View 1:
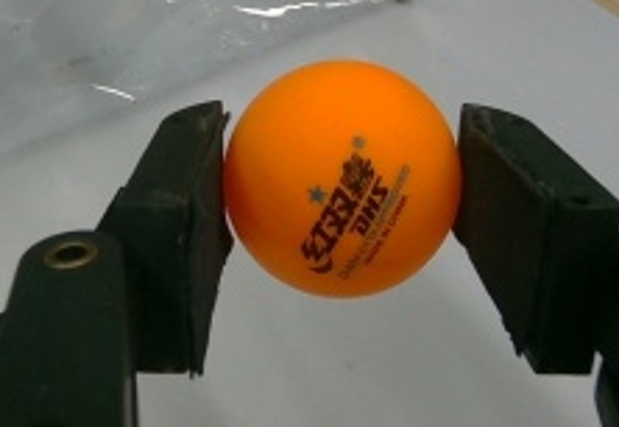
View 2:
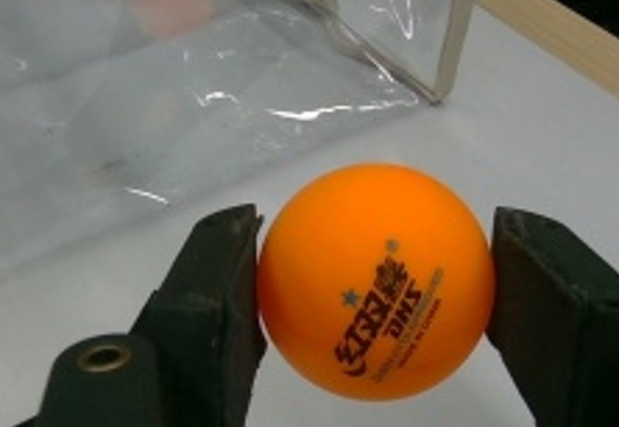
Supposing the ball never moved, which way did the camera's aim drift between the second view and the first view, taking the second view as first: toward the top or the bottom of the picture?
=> the bottom
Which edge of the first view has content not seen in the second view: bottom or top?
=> bottom
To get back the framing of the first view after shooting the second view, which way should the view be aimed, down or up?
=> down
